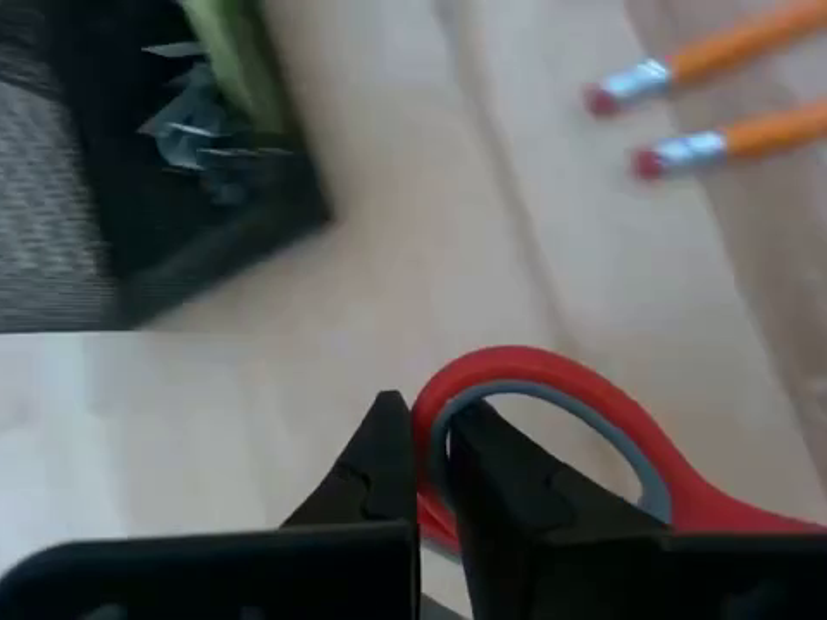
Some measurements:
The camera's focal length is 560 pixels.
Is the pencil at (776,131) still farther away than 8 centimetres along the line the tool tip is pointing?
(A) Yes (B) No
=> B
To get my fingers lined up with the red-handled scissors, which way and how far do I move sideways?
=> 1.9 centimetres to the right
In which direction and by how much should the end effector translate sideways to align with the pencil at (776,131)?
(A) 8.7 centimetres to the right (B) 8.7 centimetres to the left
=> A
